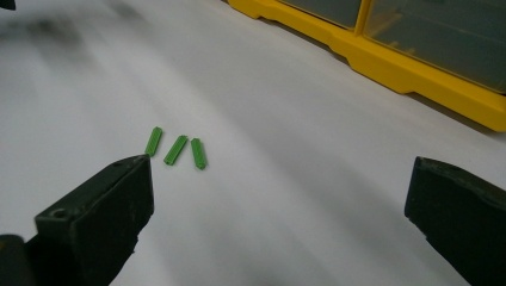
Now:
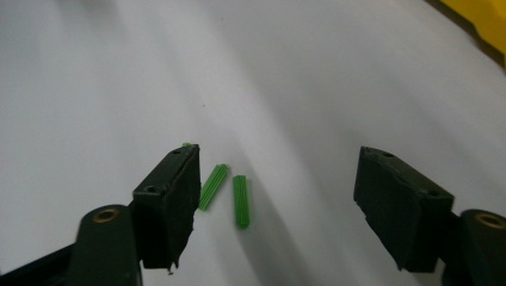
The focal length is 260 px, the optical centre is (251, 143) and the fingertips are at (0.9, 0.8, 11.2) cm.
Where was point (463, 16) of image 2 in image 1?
[321, 41]
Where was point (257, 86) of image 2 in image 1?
[204, 93]
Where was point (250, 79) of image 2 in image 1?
[198, 89]
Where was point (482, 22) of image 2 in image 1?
[330, 42]
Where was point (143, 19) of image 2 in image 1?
[116, 63]
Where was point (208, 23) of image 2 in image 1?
[165, 62]
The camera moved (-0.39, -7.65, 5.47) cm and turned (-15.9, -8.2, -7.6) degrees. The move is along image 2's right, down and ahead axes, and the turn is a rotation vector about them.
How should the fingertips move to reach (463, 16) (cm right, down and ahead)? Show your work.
In image 1: (321, 41)
Lens distortion: small
With the camera's turn undone = (321, 41) rotated by (15.9, 8.2, 7.6) degrees = (401, -49)
Shift in y = -49 - 16 = -65 px
Pixels from centre = -49 - 143 = -192 px
Depth = (focal length × move down - pixels from centre × move ahead) / shift = (260 × (-7.65) - (-192) × 5.47) / (-65) = (-1989 - (-1050.24)) / (-65) = -938.76 / (-65) = 14.4 cm
Right of the camera = (x - centre x) × depth / focal length = (463 - 251) × 14.4 / 260 = 11.7 cm
Down from the camera = (y - centre y) × depth / focal length = (16 - 143) × 14.4 / 260 = -7.0 cm
From the fingertips = (right, down, depth) - fingertips = (11.7, -7.0, 14.4) - (0.9, 0.8, 11.2) = (10.8, -7.8, 3.2) cm
Would closing now pinch that exact spot? no
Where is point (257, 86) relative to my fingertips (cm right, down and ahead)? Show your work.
In image 1: (204, 93)
Lens distortion: small
With the camera's turn undone = (204, 93) rotated by (15.9, 8.2, 7.6) degrees = (252, 9)
Shift in y = 9 - 86 = -77 px
Pixels from centre = 9 - 143 = -134 px
Depth = (focal length × move down - pixels from centre × move ahead) / shift = (260 × (-7.65) - (-134) × 5.47) / (-77) = (-1989 - (-732.98)) / (-77) = -1256.02 / (-77) = 16.3 cm
Right of the camera = (x - centre x) × depth / focal length = (257 - 251) × 16.3 / 260 = 0.4 cm
Down from the camera = (y - centre y) × depth / focal length = (86 - 143) × 16.3 / 260 = -3.6 cm
From the fingertips = (right, down, depth) - fingertips = (0.4, -3.6, 16.3) - (0.9, 0.8, 11.2) = (-0.5, -4.4, 5.1) cm
Would closing now pinch that exact spot? no
